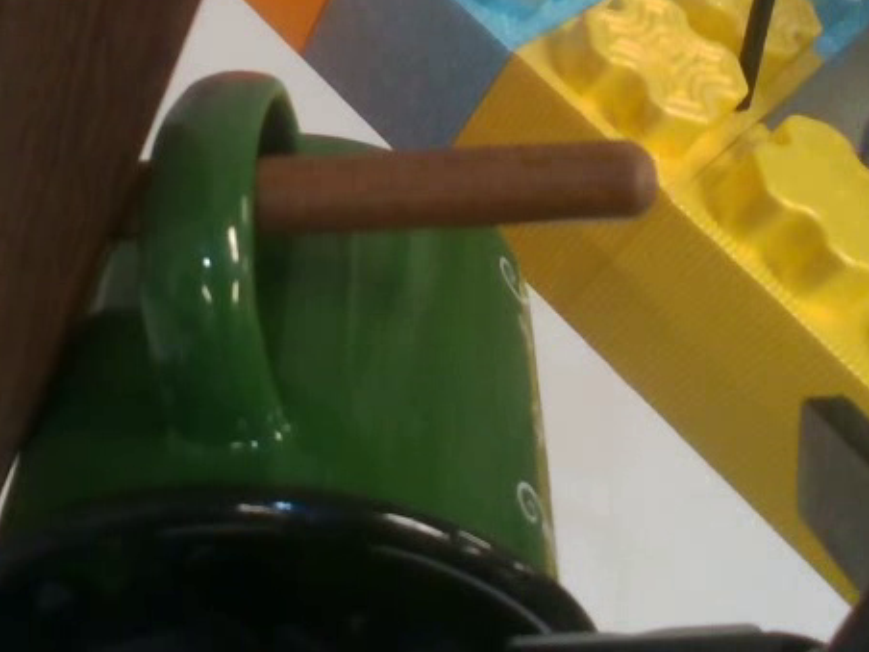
Prompt: What's the camera's distance to the slanted post at x=39, y=174?
1. 8.2 centimetres 2. 12.0 centimetres 3. 17.5 centimetres 4. 5.7 centimetres
Response: 2.

Prompt: How long is the wooden peg at x=462, y=185, as best you can tell?
1. 4.4 centimetres 2. 8.7 centimetres 3. 17.0 centimetres
Response: 1.

Prompt: how far away is the green mug at x=375, y=387 from the camera in this shot
1. 9.5 centimetres 2. 14.2 centimetres 3. 21.2 centimetres
Response: 2.

